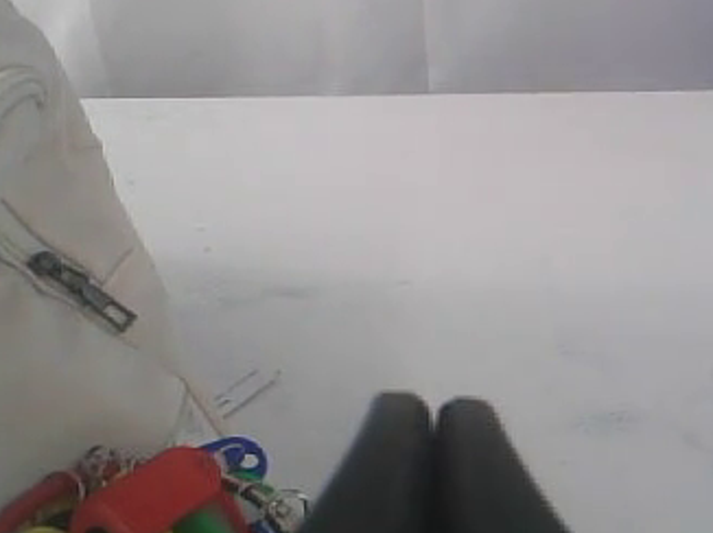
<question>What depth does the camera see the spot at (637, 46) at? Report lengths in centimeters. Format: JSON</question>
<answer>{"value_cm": 79.8}</answer>
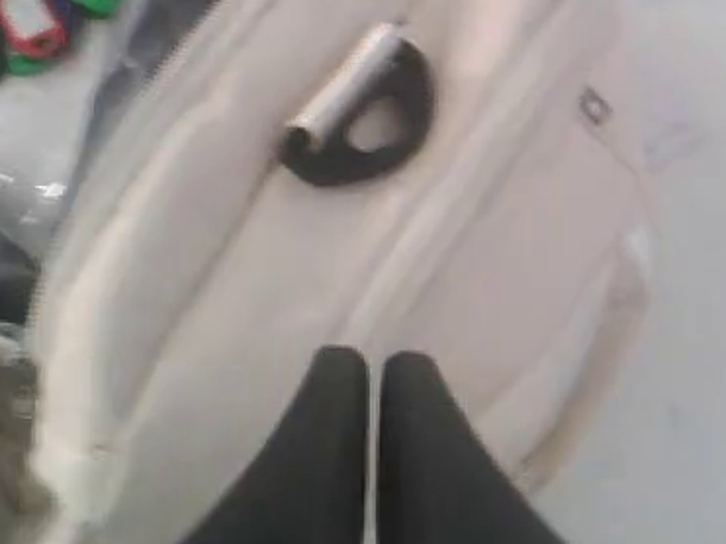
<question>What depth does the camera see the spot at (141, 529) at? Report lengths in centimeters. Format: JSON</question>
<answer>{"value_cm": 22.7}</answer>
